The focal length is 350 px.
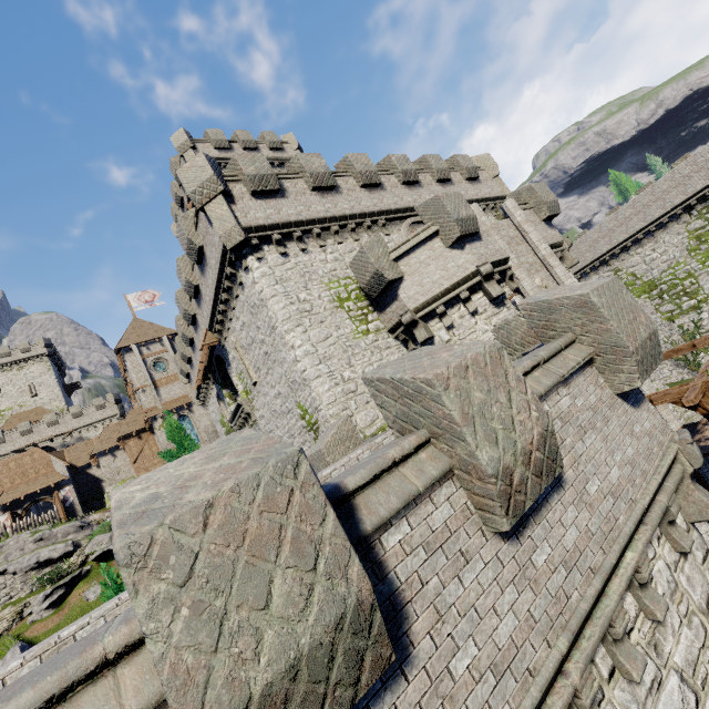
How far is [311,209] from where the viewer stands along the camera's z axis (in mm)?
15914

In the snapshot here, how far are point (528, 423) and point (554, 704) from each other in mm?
2717

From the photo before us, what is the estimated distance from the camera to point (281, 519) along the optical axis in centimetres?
261

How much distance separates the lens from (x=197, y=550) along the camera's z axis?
2.32 metres

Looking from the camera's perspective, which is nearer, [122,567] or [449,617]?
[122,567]

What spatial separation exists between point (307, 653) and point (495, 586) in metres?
2.25

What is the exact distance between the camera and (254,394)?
18.6m

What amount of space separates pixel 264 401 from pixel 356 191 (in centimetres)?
1152

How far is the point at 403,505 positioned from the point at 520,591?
1.63 metres

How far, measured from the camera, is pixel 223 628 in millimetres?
2207

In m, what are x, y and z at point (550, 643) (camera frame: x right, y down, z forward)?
(2.02, 2.97, 3.65)

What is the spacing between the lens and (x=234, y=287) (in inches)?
618

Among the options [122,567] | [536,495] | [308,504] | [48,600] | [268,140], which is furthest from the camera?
[268,140]

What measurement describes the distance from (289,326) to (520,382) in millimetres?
10225

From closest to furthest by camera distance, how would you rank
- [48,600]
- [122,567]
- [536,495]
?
[122,567]
[536,495]
[48,600]

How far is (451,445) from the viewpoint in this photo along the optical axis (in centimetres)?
392

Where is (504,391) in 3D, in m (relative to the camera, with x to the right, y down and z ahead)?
(1.78, 0.44, 4.20)

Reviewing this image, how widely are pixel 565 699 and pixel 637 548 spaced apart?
2.36 meters

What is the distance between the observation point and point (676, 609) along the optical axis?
5.27 metres

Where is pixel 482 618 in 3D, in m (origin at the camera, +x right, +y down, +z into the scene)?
(1.25, 2.58, 3.46)

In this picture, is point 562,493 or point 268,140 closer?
point 562,493

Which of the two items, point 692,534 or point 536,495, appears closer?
point 536,495

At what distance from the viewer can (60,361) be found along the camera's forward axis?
217 feet
